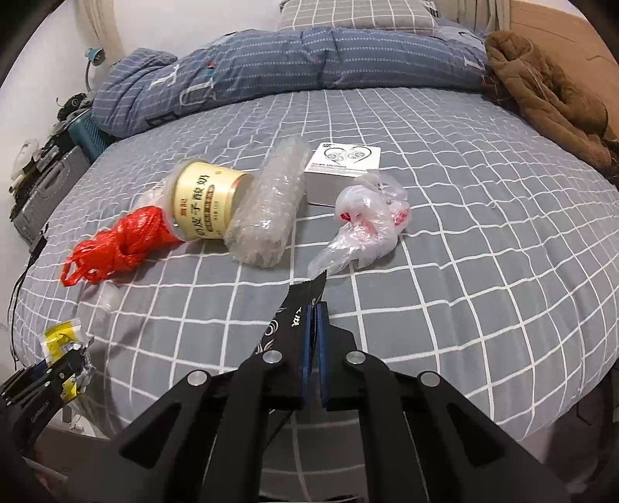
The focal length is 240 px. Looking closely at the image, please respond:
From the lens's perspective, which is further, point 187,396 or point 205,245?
point 205,245

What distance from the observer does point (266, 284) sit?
7.52 inches

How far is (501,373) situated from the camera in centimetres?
11.8

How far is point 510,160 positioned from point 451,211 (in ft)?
0.707

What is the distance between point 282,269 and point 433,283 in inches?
4.93

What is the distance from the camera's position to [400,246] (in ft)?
0.657

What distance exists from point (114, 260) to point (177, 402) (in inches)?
8.81

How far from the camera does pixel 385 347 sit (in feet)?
0.470

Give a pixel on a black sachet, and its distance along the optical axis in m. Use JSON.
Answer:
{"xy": [298, 309], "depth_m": 0.115}

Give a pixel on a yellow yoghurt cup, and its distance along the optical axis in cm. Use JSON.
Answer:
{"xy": [209, 204], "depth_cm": 18.5}

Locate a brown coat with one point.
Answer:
[549,101]

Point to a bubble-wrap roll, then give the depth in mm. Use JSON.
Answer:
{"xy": [267, 216], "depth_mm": 173}

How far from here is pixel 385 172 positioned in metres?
0.275

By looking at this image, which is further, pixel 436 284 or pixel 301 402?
pixel 436 284

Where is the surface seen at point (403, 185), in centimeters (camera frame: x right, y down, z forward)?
(10.3, -7.8, 25.7)

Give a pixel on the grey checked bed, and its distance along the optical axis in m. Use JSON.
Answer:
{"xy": [464, 290], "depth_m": 0.165}

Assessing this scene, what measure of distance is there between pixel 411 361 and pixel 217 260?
18.9 centimetres

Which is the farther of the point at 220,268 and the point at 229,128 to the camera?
the point at 229,128

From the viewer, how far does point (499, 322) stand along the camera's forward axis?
5.53 inches

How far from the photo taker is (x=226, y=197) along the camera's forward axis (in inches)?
7.29

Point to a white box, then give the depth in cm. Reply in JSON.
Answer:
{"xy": [341, 170], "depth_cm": 21.5}

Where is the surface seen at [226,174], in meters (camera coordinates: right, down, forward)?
(-0.079, -0.069, 0.194)

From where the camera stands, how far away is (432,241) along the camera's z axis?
201 millimetres
